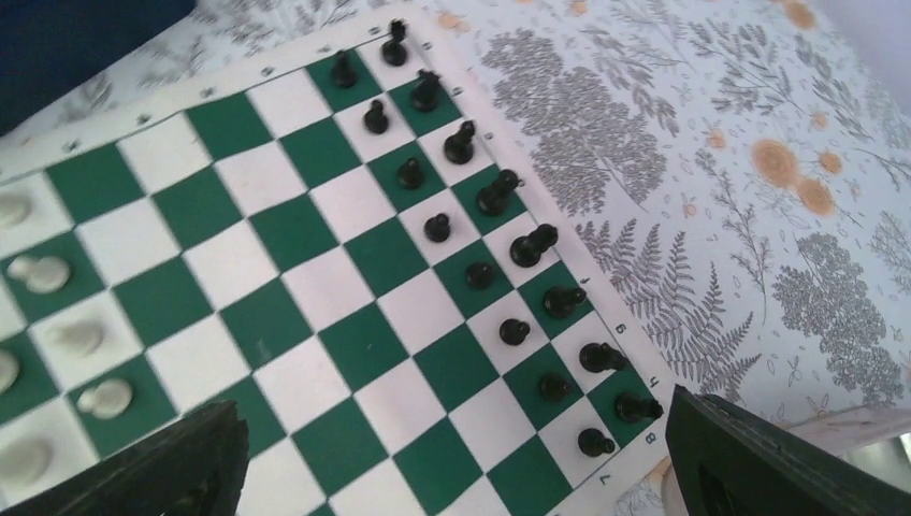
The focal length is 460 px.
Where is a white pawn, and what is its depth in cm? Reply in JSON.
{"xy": [105, 400], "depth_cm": 21.5}
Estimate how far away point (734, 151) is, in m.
0.34
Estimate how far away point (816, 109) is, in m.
0.38
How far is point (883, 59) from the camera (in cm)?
39.7
